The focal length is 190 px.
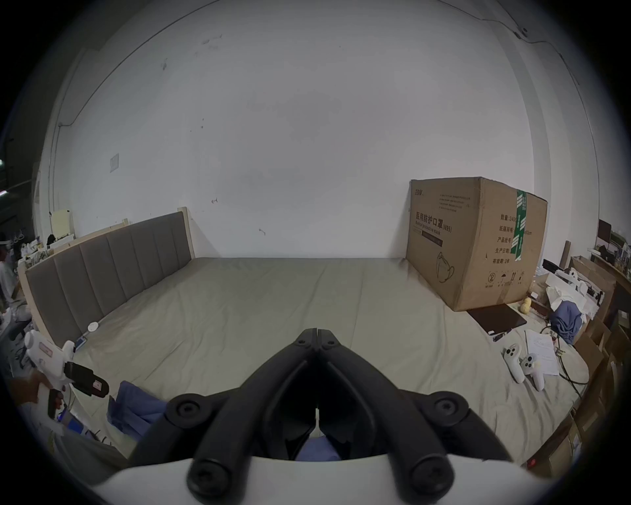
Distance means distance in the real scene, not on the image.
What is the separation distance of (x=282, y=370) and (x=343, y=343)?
465 mm

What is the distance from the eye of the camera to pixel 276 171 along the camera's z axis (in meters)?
1.02

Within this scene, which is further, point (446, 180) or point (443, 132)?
point (443, 132)

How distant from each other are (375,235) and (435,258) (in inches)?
16.71

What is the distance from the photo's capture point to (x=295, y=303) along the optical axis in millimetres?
675

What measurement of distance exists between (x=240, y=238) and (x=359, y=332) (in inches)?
38.02

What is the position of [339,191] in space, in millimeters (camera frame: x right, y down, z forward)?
(141, -353, 1039)

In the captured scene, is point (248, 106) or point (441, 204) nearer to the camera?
point (441, 204)

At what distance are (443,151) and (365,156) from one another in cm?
52.1

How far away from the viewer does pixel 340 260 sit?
43.30 inches

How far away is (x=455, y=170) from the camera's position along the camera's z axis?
2.974 ft

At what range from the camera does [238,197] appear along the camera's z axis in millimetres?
1088

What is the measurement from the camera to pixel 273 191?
1064 millimetres

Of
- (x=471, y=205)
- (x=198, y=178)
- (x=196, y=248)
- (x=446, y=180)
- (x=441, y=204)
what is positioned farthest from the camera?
(x=196, y=248)

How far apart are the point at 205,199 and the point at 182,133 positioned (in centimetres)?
56.9

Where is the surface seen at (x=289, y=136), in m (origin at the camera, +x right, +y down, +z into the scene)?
(-0.151, -0.676, 0.951)

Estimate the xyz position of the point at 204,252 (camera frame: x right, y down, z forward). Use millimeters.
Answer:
(-813, -4, 1225)

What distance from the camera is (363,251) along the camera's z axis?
3.741ft

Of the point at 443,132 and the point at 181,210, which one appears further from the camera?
the point at 181,210

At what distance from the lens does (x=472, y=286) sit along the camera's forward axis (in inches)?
20.48

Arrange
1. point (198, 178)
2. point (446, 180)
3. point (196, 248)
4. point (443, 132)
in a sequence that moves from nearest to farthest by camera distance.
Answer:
point (446, 180)
point (443, 132)
point (198, 178)
point (196, 248)

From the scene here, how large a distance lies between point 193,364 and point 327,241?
939 mm

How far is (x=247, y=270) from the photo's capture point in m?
0.97
